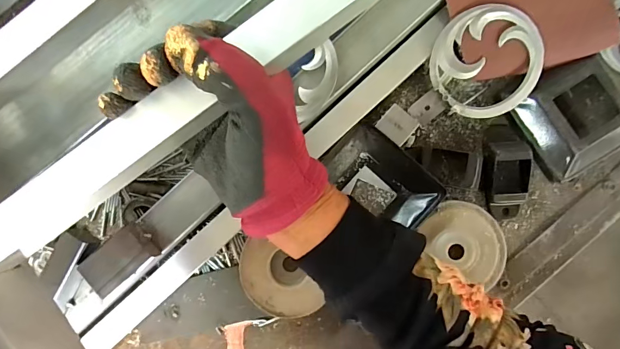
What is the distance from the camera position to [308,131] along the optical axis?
1.190ft

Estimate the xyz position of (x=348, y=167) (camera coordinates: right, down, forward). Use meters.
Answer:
(0.039, -0.007, 0.388)

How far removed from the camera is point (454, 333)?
0.792 ft

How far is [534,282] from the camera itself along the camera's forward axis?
1.246 ft

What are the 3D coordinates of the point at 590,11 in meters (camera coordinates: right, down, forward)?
(0.258, -0.151, 0.347)

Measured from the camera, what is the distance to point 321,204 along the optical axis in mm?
230

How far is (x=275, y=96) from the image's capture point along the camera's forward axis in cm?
19.7

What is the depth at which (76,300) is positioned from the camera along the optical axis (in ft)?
1.179

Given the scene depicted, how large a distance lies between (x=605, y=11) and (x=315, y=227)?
343mm

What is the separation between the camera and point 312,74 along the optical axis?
0.343 metres

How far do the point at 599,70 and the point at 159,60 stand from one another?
15.09 inches

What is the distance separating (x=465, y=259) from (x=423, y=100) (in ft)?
0.530

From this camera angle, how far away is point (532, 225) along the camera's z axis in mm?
376

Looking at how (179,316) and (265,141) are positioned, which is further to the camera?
(179,316)

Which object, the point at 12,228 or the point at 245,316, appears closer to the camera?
the point at 12,228

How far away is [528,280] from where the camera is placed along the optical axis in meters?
0.379

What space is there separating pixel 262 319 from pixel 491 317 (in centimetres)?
23.2

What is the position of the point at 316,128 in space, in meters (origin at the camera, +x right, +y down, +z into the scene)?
(0.007, -0.045, 0.363)

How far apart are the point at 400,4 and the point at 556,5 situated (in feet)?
0.472

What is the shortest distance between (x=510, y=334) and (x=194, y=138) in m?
0.238

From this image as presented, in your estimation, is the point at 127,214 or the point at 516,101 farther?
the point at 127,214
